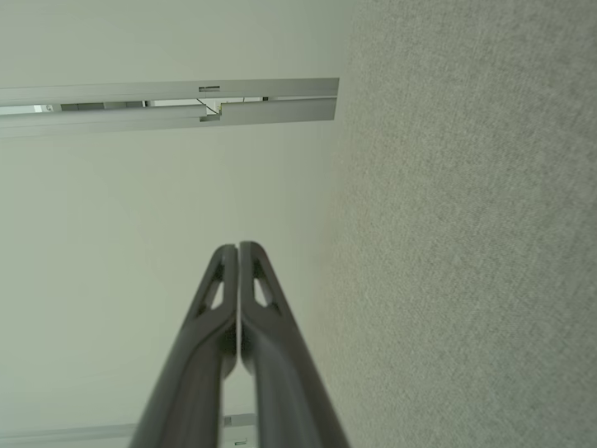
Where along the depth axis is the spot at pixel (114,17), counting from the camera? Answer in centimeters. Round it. 58 cm
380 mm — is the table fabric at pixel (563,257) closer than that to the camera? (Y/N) Y
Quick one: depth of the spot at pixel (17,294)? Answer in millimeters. 830 mm
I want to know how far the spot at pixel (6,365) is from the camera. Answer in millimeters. 945 mm
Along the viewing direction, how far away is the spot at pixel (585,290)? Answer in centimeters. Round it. 16 cm
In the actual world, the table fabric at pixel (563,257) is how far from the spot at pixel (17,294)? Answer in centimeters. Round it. 100 cm
